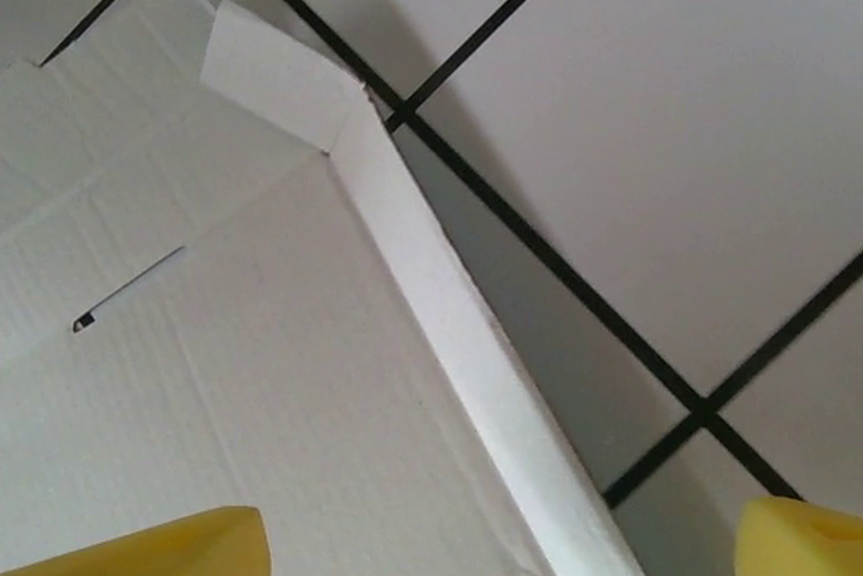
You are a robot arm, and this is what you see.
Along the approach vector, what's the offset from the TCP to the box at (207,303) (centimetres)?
Roughly 8.5 centimetres.
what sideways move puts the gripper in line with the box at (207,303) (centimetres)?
7.3 centimetres to the left, more or less.
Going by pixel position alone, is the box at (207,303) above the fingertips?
Yes.
